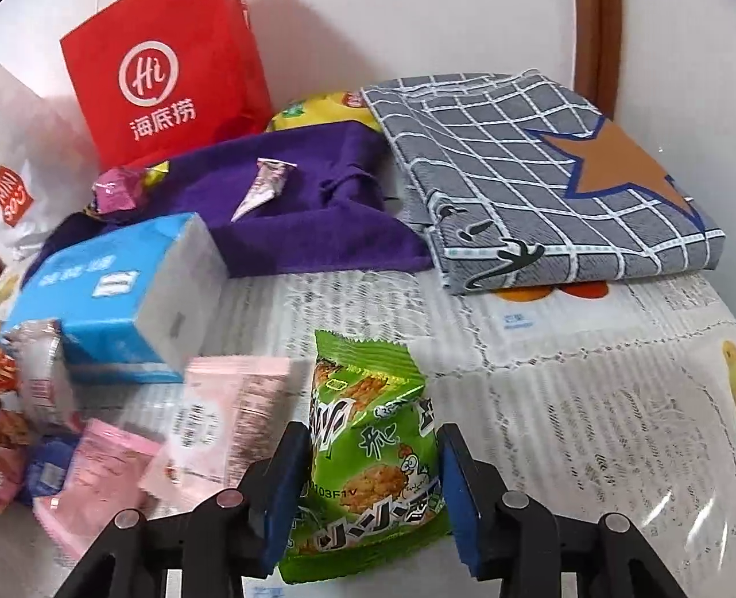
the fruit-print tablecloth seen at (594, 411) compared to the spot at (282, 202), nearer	the fruit-print tablecloth seen at (594, 411)
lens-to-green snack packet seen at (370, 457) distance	9 cm
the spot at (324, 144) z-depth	34 cm
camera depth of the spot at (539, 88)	32 cm
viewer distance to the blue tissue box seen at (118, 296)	13 cm
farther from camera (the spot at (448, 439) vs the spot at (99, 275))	the spot at (99, 275)
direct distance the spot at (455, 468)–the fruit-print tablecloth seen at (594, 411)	9 cm
